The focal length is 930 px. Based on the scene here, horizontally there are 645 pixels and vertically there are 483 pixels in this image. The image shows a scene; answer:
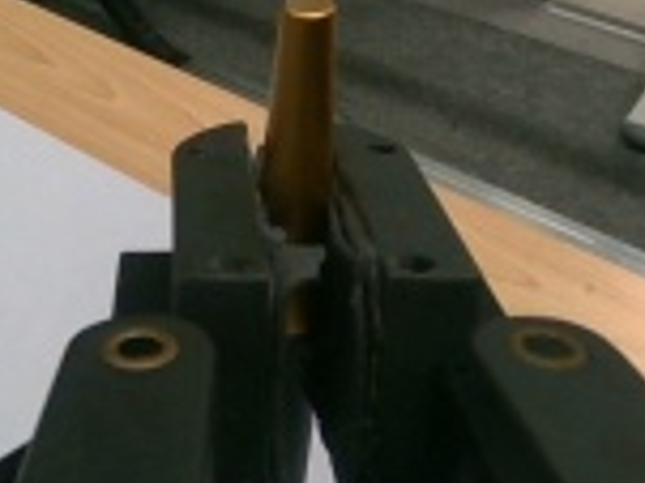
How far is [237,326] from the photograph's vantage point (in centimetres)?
8.0

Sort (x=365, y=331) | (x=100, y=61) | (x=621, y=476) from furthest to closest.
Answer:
1. (x=100, y=61)
2. (x=365, y=331)
3. (x=621, y=476)

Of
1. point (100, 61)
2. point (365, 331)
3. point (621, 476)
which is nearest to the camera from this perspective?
point (621, 476)

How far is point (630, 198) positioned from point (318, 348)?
1329mm

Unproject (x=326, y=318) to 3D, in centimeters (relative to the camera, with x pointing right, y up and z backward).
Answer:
(0.0, -0.7, -9.2)

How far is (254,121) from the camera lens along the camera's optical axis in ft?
1.60

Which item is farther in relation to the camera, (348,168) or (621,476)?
(348,168)

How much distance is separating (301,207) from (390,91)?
140.7 cm

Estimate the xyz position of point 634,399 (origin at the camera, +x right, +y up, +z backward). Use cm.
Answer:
(2.2, -1.1, -7.0)

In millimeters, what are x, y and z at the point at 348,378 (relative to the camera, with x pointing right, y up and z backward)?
(2, -12, -85)

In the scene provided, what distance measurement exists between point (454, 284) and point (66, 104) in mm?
442

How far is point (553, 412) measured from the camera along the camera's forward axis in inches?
2.66

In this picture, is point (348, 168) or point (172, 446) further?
point (348, 168)

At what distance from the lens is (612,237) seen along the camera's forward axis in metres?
1.30

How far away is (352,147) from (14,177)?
34.6 centimetres

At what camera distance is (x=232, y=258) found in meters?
0.08

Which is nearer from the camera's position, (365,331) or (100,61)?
(365,331)

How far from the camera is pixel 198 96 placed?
499mm

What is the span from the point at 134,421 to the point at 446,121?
140.7 centimetres

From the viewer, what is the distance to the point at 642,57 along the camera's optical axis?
157.6 centimetres

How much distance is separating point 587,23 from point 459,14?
214 millimetres

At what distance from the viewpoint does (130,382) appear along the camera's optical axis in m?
0.07

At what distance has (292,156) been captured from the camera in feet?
0.32
